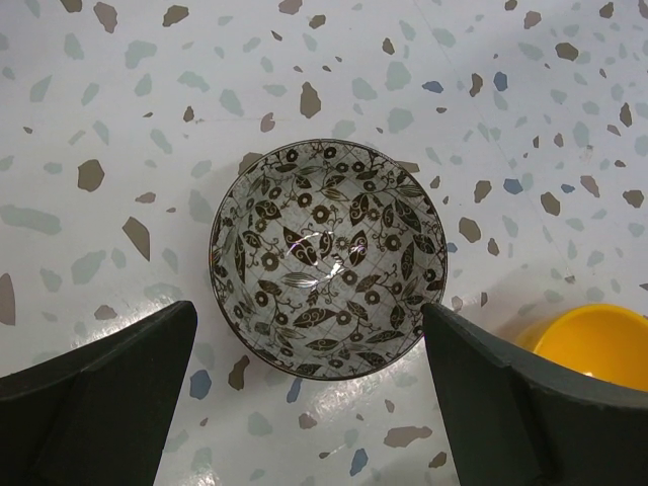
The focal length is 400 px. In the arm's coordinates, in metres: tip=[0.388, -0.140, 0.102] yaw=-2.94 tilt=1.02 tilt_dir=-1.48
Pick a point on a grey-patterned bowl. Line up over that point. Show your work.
Grey-patterned bowl: pixel (329, 255)
Where the gripper would land: (290, 312)
Gap right in the image ≈ 0.023 m
Gap up in the image ≈ 0.034 m
Image right, in the arm's axes = (cos(yaw), sin(yaw)) = (cos(-2.94), sin(-2.94)) = (-0.980, -0.200)
Image up, in the arm's axes = (-sin(yaw), cos(yaw)) = (0.200, -0.980)
Move = gap right × image right + gap up × image up = 0.023 × (-0.980, -0.200) + 0.034 × (0.200, -0.980) = (-0.016, -0.038) m
Goal = tip + move = (0.388, -0.140) + (-0.016, -0.038) = (0.372, -0.178) m
Length of the move = √((-0.016)² + (-0.038)²) = 0.041 m
Lined up before moving (within 0.02 m)? 0.041 ≥ 0.02, so no
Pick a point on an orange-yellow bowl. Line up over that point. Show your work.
Orange-yellow bowl: pixel (599, 341)
Where the gripper would land: (290, 312)
Gap right in the image ≈ 0.188 m
Gap up in the image ≈ -0.018 m
Image right, in the arm's axes = (cos(yaw), sin(yaw)) = (cos(-2.94), sin(-2.94)) = (-0.980, -0.200)
Image up, in the arm's axes = (-sin(yaw), cos(yaw)) = (0.200, -0.980)
Move = gap right × image right + gap up × image up = 0.188 × (-0.980, -0.200) + (-0.018) × (0.200, -0.980) = (-0.188, -0.020) m
Goal = tip + move = (0.388, -0.140) + (-0.188, -0.020) = (0.200, -0.160) m
Length of the move = √((-0.188)² + (-0.020)²) = 0.189 m
Lined up before moving (within 0.02 m)? 0.189 ≥ 0.02, so no
